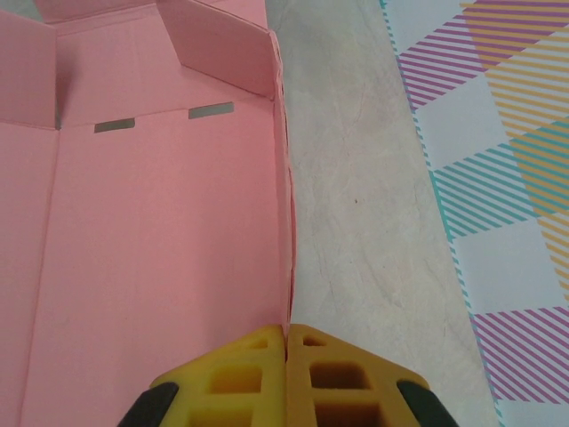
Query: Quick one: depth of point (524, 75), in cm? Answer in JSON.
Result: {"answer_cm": 36.0}
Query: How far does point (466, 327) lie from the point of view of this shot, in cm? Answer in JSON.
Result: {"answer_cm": 35.3}
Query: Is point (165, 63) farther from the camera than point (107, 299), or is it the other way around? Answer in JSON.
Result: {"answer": "point (165, 63)"}
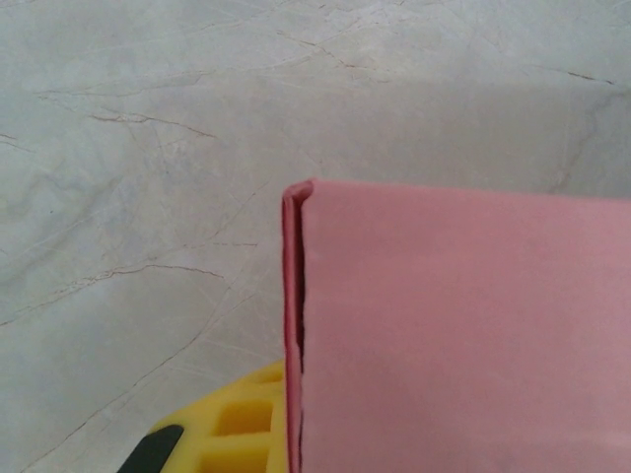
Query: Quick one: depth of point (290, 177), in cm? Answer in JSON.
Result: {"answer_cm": 14.8}
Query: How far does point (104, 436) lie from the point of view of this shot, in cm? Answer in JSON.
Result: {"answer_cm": 13.4}
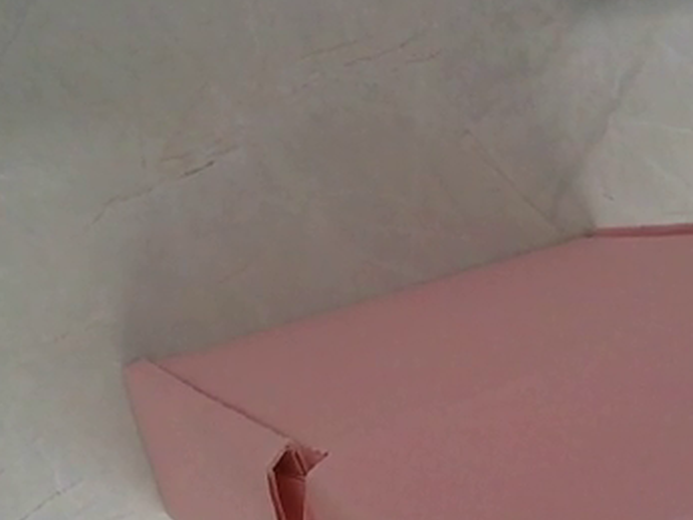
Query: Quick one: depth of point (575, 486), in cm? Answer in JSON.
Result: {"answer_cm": 8.7}
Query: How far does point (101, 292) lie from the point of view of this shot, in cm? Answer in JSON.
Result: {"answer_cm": 18.7}
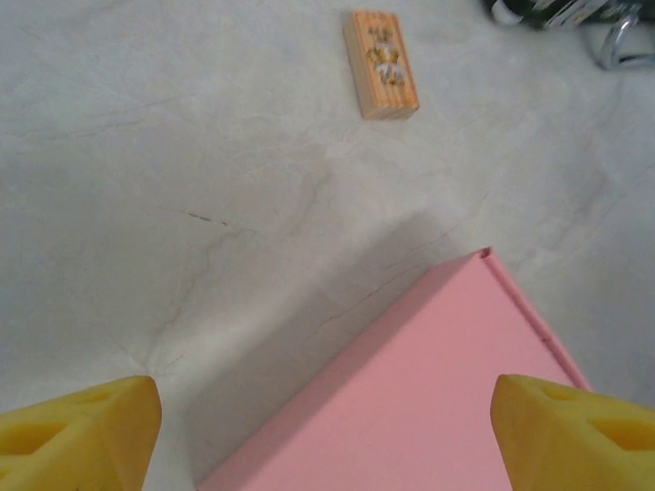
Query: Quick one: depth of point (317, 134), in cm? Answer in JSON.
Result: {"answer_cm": 21.1}
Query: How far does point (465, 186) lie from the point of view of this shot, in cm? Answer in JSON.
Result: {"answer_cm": 23.8}
